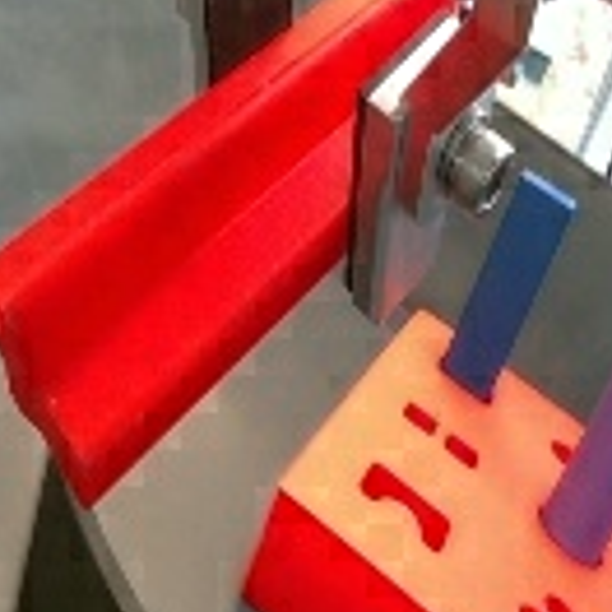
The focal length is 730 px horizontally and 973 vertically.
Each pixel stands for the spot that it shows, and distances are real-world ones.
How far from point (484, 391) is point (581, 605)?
12.3cm

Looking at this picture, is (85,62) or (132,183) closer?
(132,183)

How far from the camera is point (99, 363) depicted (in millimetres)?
114

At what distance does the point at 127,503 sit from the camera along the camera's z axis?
329mm

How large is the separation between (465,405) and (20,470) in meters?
0.244

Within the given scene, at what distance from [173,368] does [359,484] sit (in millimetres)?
221

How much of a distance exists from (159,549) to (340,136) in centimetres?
22.0

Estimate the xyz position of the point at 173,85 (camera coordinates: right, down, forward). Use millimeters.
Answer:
(-97, -120, 528)

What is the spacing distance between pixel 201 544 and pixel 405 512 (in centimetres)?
9.4

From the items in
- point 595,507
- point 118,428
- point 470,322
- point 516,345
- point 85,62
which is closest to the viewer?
point 118,428

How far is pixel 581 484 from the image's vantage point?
0.351m

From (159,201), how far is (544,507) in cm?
30.5

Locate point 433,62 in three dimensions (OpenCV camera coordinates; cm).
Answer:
(1.9, -2.8, 11.2)

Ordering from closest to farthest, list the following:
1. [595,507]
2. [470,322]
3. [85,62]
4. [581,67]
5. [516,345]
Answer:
[595,507] < [470,322] < [85,62] < [516,345] < [581,67]

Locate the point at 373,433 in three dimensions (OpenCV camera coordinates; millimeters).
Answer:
(33, 48, 360)

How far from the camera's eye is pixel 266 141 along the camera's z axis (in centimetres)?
12.9

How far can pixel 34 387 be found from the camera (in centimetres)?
11.1

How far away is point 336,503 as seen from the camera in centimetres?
30.7

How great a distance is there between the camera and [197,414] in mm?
397

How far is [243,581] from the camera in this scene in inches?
12.83

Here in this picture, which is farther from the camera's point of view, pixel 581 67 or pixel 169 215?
pixel 581 67

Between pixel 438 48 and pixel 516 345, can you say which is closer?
pixel 438 48

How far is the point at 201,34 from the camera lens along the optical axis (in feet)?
0.437
